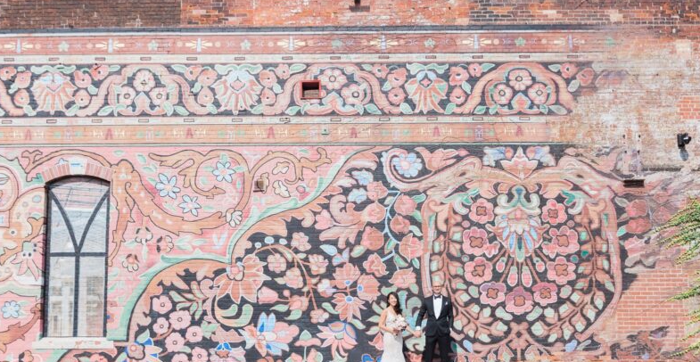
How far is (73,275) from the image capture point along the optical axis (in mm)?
12469

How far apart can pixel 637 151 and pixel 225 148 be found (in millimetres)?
6009

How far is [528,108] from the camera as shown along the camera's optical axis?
41.3 ft

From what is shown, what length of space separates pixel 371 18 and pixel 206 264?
4.36 m

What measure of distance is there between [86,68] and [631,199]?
8196 mm

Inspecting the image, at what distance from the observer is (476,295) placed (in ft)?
40.0

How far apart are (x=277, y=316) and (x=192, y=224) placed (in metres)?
1.81

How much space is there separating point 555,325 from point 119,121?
6.94 metres

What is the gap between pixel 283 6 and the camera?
42.0ft

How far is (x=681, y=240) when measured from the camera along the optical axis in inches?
454

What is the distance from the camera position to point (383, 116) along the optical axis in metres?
12.5

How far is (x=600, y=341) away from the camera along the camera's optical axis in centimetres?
1216

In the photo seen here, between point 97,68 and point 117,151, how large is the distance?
128 centimetres

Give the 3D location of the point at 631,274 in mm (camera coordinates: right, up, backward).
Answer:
(4023, -1330, -12280)

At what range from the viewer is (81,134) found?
1249cm

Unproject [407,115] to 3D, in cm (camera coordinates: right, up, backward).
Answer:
(83, 96, -1251)

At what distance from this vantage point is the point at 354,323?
39.9 feet

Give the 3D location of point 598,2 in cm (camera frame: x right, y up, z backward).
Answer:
(374, 269, -1288)
